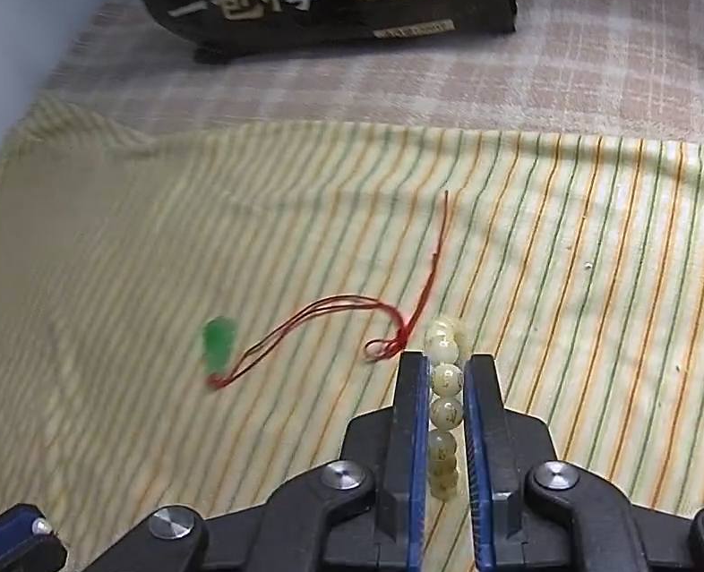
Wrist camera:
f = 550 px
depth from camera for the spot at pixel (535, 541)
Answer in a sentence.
The distance between the lens and the spot at pixel (535, 541) is 2.8 in.
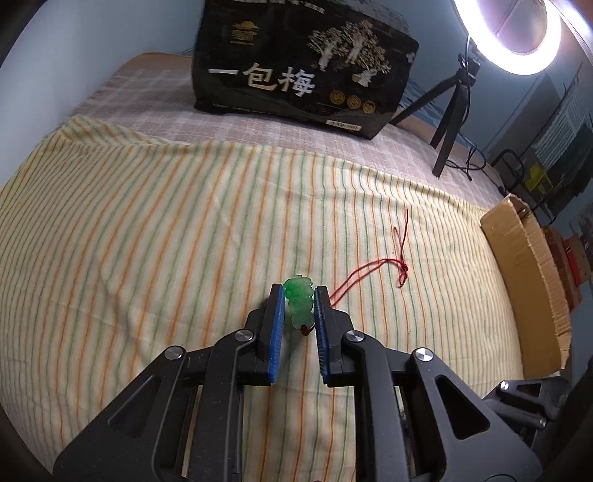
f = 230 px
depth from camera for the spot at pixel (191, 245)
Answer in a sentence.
The distance between the lens and the spot at pixel (191, 245) is 5.0 in.
